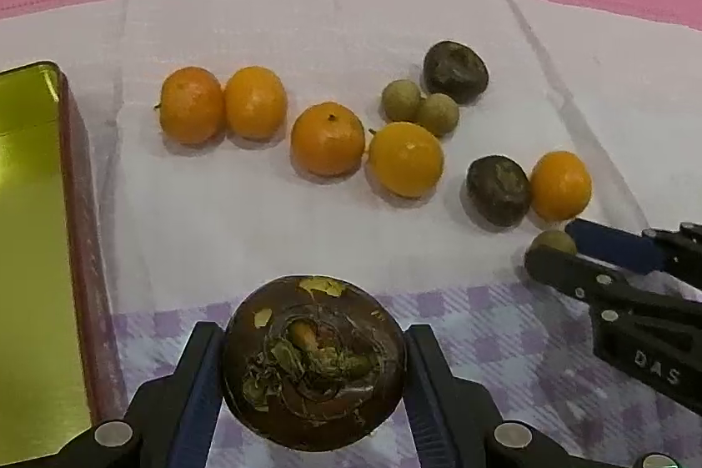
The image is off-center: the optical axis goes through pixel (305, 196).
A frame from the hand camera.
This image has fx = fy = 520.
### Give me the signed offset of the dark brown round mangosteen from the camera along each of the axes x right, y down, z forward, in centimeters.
[0.1, 3.1, 9.9]

